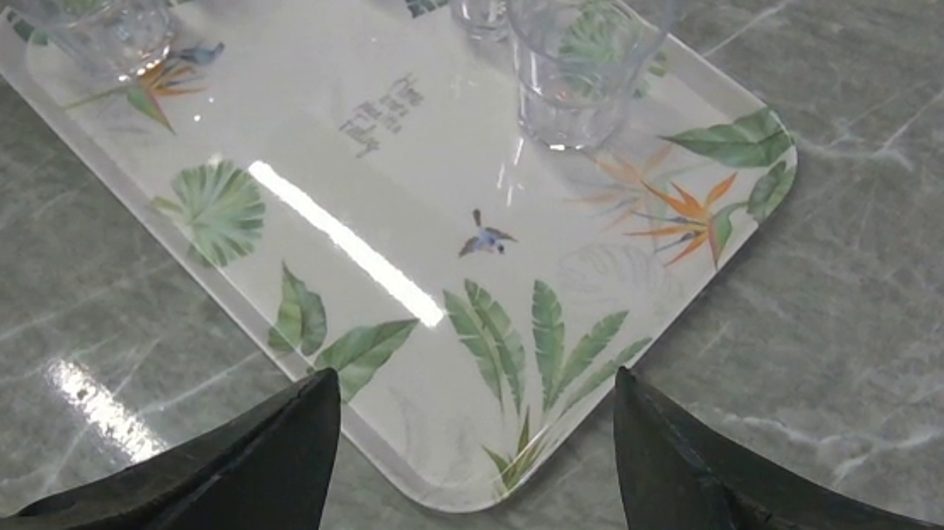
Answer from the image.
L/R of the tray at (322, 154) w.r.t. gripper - Left
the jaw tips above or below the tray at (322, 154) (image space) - Below
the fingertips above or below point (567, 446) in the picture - Above
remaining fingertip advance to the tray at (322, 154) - 24.7 cm
